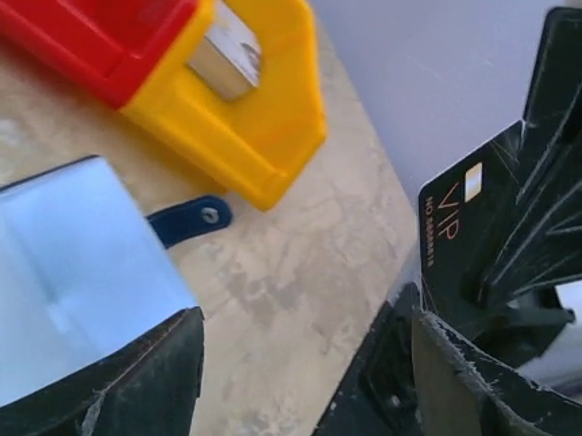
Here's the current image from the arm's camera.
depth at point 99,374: 0.099 meters
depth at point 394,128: 0.733 meters
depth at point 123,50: 0.269 meters
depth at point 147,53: 0.272 meters
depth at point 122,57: 0.268 meters
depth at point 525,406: 0.079 meters
